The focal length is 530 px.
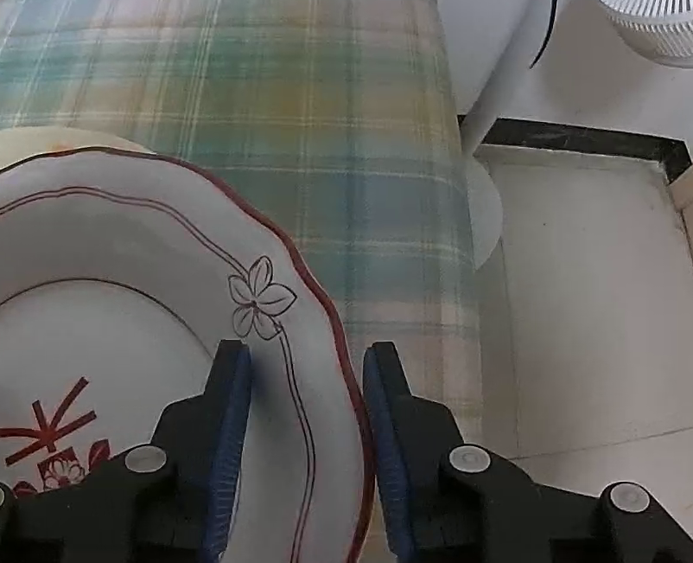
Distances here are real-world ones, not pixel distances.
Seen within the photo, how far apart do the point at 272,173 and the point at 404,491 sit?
0.156 m

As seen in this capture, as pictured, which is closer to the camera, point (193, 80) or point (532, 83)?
point (193, 80)

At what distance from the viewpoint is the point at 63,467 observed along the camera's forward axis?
12.8 centimetres

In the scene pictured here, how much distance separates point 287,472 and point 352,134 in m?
0.147

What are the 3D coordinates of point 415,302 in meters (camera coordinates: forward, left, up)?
(0.199, -0.026, -0.008)

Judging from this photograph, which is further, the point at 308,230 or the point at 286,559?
the point at 308,230

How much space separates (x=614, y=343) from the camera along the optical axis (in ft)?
3.229

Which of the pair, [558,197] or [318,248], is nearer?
[318,248]

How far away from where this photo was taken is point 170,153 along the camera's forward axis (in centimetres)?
20.9

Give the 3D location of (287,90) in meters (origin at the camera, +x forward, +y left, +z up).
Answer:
(0.223, 0.026, 0.084)

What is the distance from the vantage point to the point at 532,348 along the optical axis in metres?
0.973

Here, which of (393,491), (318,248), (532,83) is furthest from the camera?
(532,83)

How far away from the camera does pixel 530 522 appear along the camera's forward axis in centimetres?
6.8

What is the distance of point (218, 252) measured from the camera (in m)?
0.131

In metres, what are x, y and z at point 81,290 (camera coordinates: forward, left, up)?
(0.142, 0.077, -0.004)

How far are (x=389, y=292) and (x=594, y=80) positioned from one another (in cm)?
88.0

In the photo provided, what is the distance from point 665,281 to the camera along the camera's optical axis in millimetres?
1032

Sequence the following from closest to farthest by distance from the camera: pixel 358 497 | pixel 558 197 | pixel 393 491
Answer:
pixel 393 491, pixel 358 497, pixel 558 197

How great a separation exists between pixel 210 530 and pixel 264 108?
18.6 centimetres

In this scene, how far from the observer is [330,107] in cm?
22.2

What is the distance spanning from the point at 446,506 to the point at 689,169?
4.098 feet

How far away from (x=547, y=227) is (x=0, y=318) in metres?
1.054

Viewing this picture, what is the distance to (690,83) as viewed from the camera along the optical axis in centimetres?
82.7
